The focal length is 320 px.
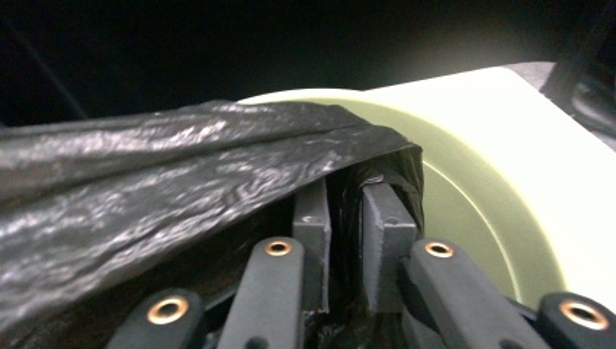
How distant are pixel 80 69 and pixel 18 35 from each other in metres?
0.172

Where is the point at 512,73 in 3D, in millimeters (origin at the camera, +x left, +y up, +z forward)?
(-349, 172, 534)

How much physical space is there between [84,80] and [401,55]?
3.855 ft

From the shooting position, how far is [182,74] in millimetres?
1143

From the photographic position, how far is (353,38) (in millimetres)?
1135

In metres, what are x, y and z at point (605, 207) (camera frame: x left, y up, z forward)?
(-0.332, -0.037, 0.350)

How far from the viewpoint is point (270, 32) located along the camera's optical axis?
1.074 meters

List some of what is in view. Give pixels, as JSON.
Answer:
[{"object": "bag", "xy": [167, 197]}]

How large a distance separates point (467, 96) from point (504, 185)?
40.8cm

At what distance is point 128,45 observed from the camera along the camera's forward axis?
3.429 ft

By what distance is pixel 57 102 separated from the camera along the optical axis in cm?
116.1

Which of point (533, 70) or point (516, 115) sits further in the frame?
point (533, 70)

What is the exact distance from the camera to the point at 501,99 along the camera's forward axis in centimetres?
49.2

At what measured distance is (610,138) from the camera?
1.266m

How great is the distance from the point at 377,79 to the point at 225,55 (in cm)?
59.6

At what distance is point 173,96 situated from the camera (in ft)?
3.958

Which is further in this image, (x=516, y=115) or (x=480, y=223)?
(x=516, y=115)
